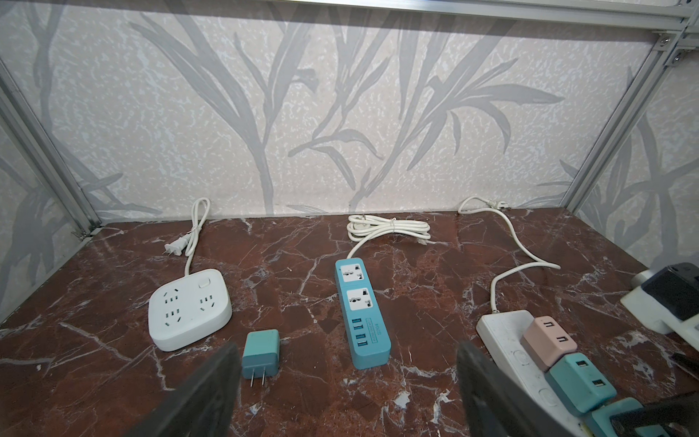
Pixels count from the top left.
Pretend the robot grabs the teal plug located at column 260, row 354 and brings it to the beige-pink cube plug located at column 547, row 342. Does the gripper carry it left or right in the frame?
right
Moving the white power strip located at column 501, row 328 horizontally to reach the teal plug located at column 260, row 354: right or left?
left
